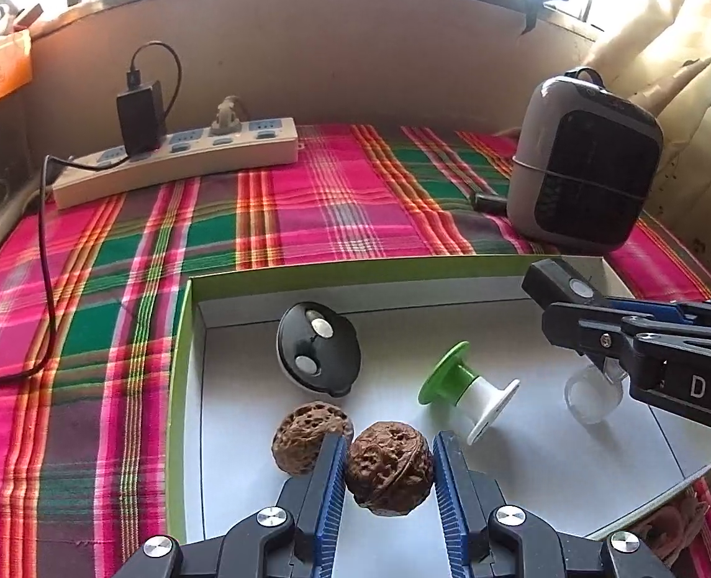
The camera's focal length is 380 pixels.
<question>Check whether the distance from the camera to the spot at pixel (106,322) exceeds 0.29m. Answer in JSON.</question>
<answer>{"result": false}</answer>
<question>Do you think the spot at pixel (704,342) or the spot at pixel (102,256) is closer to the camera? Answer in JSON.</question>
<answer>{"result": "spot at pixel (704,342)"}</answer>
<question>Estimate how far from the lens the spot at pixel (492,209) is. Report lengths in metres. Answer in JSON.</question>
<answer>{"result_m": 0.304}</answer>
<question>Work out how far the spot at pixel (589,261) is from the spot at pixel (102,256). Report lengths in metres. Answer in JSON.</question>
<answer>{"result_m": 0.332}</answer>
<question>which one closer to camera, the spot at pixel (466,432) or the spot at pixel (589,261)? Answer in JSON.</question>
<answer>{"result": "spot at pixel (466,432)"}</answer>
